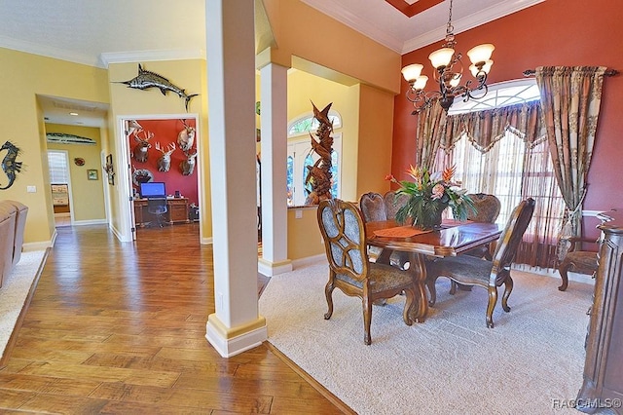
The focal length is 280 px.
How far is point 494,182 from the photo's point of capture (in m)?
3.93

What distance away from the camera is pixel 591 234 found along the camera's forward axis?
10.7 ft

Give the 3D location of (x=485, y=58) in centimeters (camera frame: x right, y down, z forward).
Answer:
(150, -128, 238)

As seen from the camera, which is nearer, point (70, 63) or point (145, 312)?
point (145, 312)

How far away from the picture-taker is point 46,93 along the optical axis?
477 cm

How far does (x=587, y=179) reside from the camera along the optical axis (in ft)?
10.6

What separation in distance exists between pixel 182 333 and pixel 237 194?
127 cm

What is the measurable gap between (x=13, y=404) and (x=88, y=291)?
172 cm

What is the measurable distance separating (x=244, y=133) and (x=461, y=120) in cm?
365

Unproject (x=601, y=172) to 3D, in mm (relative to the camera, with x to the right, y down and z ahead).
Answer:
(3316, -396, 3150)

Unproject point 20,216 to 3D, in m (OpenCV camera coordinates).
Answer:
(-3.67, 0.12, 3.47)

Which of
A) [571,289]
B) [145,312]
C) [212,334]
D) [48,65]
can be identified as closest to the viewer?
[212,334]

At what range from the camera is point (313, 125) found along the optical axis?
5.63m

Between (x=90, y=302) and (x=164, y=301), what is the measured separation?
2.39 feet

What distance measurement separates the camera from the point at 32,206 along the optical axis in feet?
15.7

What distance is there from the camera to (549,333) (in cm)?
220

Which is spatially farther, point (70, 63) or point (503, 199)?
point (70, 63)

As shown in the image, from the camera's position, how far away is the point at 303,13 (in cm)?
348

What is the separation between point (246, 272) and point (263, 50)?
278 centimetres

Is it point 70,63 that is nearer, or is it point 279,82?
point 279,82

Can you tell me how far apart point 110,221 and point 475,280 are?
28.1 feet

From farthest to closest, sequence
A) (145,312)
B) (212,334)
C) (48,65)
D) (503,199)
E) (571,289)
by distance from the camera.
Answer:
(48,65), (503,199), (571,289), (145,312), (212,334)

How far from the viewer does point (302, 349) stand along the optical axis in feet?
6.55
